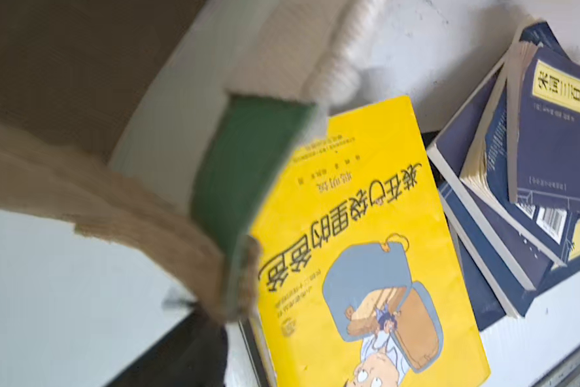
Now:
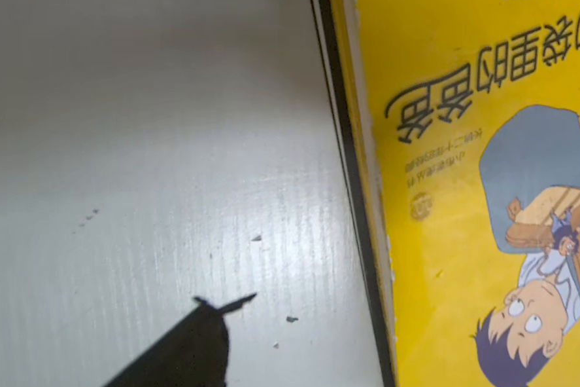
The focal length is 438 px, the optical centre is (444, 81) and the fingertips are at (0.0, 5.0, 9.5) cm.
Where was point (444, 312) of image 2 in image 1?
out of view
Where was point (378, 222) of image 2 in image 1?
[263, 343]
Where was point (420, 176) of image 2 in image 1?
[285, 308]
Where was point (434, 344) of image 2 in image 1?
out of view
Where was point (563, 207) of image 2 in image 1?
[382, 301]
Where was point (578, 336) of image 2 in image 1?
[408, 384]
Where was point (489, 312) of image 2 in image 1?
[344, 384]
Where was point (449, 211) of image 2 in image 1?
[307, 325]
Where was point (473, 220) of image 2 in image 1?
[324, 326]
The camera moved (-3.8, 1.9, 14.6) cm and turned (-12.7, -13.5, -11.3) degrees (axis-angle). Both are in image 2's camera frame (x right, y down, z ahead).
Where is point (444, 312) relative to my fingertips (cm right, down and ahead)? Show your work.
Same point in image 1: out of view, so can't triangulate
Depth: about 16.1 cm
Right of the camera: about 0.0 cm
Down from the camera: about 8.0 cm
Offset = (right, down, depth) - fingertips = (0.0, 8.0, 16.1) - (0.0, 5.0, 9.5) = (0.0, 3.0, 6.6) cm
Between the fingers? no
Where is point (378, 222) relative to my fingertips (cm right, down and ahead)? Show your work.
Same point in image 1: (263, 343)
Lens distortion: small, but non-square pixels can throw off triangulation
Depth: about 15.3 cm
Right of the camera: about -2.3 cm
Down from the camera: about 4.6 cm
Offset = (right, down, depth) - fingertips = (-2.3, 4.6, 15.3) - (0.0, 5.0, 9.5) = (-2.3, -0.4, 5.8) cm
Between the fingers? no
